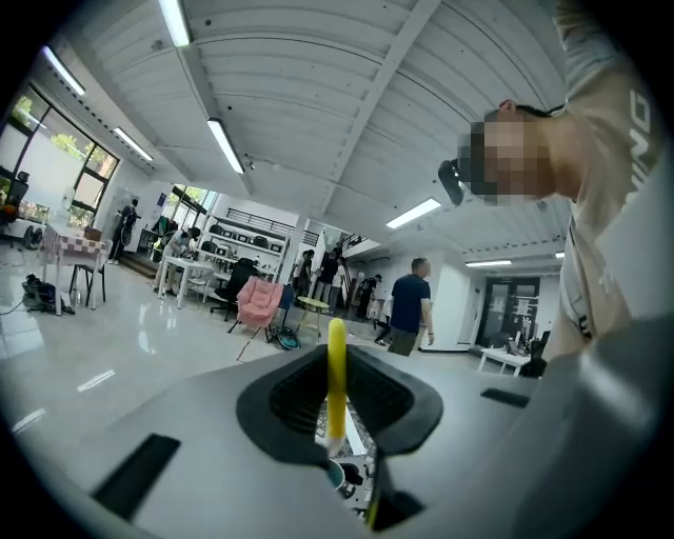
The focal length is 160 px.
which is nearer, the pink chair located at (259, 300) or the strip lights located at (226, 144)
The strip lights
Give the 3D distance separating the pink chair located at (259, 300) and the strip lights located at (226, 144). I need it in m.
2.431 m
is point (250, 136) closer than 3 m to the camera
Yes
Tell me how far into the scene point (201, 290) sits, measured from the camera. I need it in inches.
110.4 in
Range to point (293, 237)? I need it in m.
3.797 m
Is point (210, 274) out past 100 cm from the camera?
Yes
